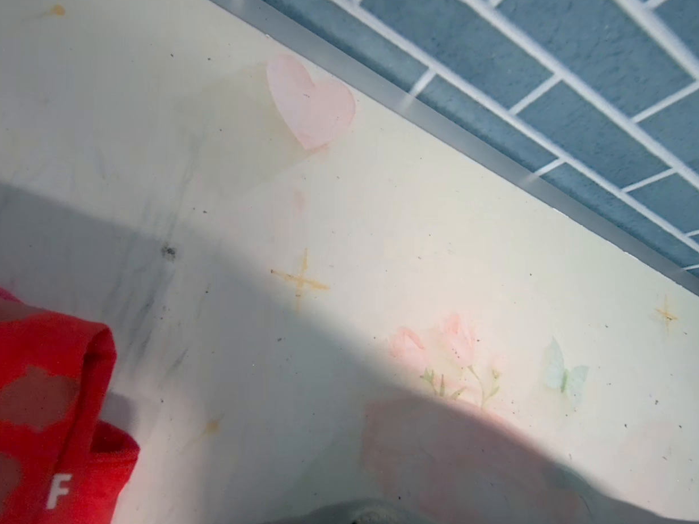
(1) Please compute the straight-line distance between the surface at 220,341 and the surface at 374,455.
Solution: Approximately 0.094 m.
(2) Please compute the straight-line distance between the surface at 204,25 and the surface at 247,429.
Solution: Approximately 0.189 m.
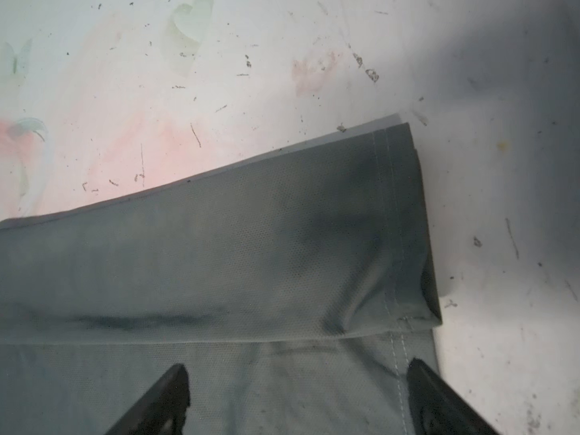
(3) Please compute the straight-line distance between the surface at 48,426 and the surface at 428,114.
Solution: Approximately 0.349 m.
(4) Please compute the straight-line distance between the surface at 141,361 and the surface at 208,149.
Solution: Approximately 0.148 m.
